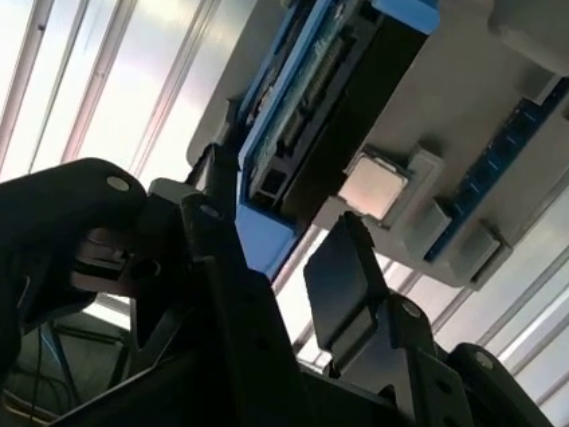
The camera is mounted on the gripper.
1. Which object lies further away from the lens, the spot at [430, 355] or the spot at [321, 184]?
spot at [321, 184]
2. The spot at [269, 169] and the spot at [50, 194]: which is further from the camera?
spot at [269, 169]
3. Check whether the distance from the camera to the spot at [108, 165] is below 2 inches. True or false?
false
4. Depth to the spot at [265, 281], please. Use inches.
3.8
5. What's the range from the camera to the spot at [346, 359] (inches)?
4.8
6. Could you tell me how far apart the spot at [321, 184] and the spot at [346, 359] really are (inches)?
2.4
